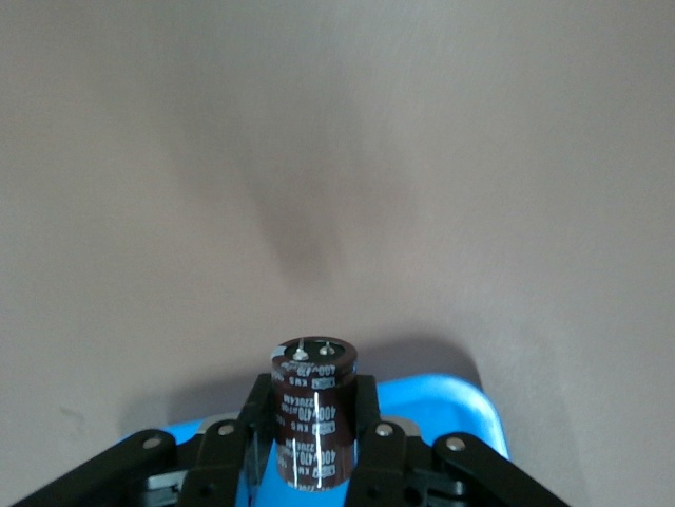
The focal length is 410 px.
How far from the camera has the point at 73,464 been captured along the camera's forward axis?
1.043 ft

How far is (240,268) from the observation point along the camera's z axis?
0.871 feet

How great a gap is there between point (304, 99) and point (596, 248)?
0.188m

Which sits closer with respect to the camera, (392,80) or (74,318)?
(392,80)

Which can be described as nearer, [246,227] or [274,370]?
[274,370]

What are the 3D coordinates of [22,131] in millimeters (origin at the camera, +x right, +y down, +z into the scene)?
(-213, -85, 271)

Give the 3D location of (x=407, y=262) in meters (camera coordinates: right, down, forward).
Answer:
(0.040, 0.003, 0.248)

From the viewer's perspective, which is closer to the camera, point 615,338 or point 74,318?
point 615,338

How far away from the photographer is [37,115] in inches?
10.52

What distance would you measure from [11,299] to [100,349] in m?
0.077

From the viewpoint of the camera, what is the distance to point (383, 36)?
0.227 meters

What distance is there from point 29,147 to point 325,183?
20.4 centimetres

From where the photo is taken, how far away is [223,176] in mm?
256

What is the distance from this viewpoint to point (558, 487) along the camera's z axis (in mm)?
259

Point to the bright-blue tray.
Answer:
(443, 407)

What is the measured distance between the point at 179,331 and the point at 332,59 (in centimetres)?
20.1

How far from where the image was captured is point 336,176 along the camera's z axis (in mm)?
245

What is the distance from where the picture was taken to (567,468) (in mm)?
256

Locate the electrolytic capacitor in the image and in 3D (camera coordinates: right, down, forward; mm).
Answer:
(313,412), at (-9, 50, 131)
